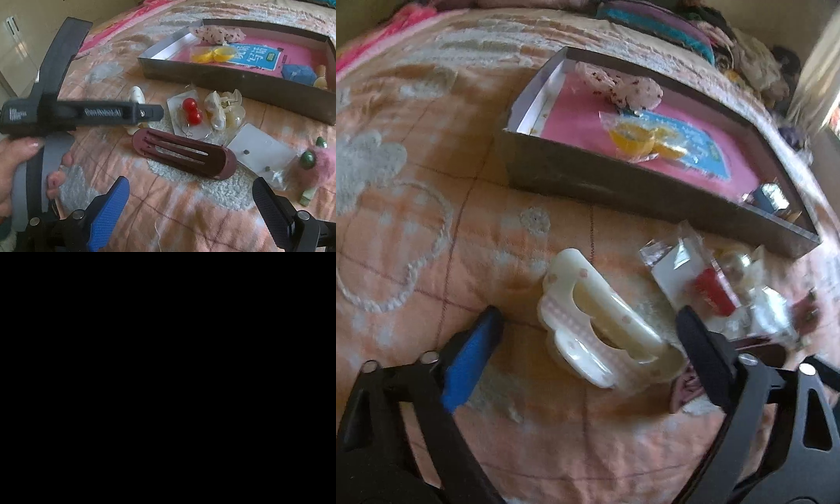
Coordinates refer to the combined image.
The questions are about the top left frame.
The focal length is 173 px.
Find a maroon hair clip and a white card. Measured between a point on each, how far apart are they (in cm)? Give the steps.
Maroon hair clip: pixel (184, 154), depth ≈ 16.8 cm
White card: pixel (262, 153), depth ≈ 15.4 cm
Difference across the image ≈ 7.5 cm
Depth difference = 16.8 - 15.4 = 1.4 cm
Total distance = √(difference across the image² + depth difference²) = √(7.5² + 1.4²) = 7.6 cm
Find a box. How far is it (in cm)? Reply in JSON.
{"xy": [249, 83], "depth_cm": 18.1}
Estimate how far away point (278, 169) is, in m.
0.140
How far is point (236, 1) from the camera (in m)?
0.660
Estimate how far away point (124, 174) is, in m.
0.175
